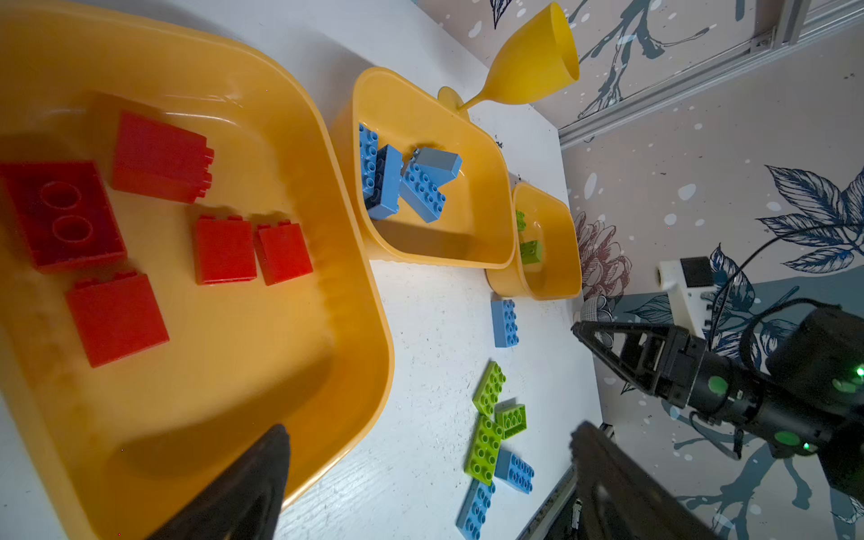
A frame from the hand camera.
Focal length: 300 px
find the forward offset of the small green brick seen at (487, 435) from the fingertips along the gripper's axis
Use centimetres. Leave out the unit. 18.6
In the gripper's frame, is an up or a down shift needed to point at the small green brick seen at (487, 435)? down
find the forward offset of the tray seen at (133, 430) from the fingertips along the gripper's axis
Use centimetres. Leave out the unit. 5.3
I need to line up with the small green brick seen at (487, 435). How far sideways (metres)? 0.074 right
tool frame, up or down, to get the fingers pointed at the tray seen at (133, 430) down
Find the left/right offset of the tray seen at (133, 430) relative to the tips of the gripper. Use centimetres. 16.4 left
